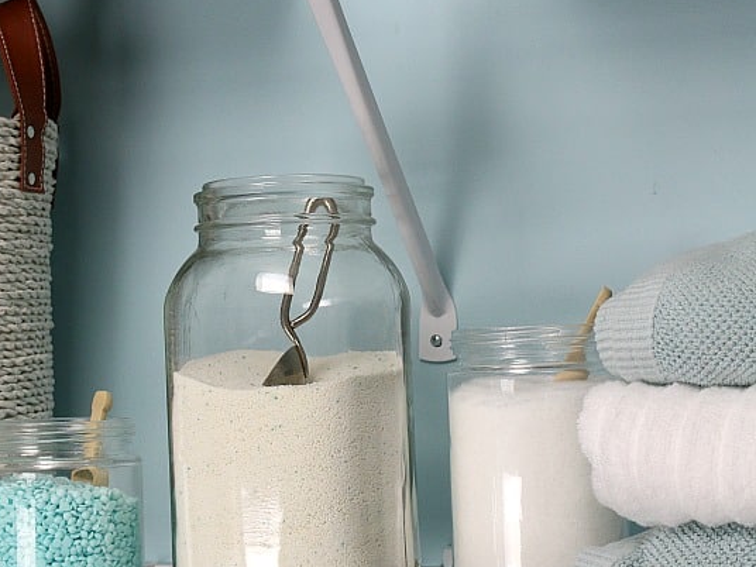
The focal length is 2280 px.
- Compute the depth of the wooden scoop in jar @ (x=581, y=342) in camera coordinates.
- Approximately 4.4 feet
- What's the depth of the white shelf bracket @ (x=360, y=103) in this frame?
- Approximately 4.5 feet
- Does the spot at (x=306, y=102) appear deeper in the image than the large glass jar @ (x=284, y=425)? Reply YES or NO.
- YES
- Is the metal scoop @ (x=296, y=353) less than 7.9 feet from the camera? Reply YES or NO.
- YES
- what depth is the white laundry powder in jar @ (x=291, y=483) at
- Approximately 4.2 feet
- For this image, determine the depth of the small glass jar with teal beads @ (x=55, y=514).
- Approximately 4.4 feet
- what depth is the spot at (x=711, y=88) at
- Approximately 4.7 feet
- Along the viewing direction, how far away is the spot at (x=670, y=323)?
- Approximately 3.9 feet
